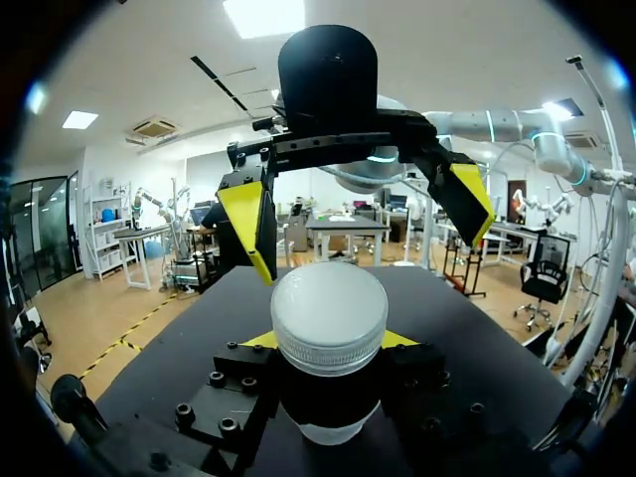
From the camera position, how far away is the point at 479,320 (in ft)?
1.108

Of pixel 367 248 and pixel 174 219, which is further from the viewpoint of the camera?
pixel 367 248

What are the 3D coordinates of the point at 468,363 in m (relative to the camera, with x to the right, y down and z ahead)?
(0.224, 0.184, 0.232)

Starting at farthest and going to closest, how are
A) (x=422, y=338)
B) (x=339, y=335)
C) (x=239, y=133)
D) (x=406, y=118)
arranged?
(x=239, y=133) → (x=422, y=338) → (x=406, y=118) → (x=339, y=335)

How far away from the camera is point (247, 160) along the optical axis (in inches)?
5.02

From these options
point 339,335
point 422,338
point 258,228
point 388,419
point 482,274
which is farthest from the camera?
point 482,274

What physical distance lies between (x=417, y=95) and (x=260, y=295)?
3.591 meters

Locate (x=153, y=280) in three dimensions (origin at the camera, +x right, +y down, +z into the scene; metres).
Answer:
(-2.741, 0.569, 2.517)

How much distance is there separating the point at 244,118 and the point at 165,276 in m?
3.502

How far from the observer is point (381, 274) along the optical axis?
0.661 m

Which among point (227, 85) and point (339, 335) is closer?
point (339, 335)

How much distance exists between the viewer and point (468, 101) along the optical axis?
2150 mm

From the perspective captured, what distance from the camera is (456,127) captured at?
47.5 cm

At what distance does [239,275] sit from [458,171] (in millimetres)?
654

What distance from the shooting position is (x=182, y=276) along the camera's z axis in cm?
231.4

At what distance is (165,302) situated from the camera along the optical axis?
1969 mm

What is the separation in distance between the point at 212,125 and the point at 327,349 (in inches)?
207.03

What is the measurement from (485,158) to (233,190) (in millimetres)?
6443

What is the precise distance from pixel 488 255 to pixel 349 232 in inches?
163.06

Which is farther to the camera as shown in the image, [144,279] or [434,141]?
[144,279]

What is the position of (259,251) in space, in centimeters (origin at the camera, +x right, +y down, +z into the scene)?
(-2.9, 0.3, 9.1)

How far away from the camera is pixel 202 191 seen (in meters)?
5.008

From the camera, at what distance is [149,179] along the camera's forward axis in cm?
395.6
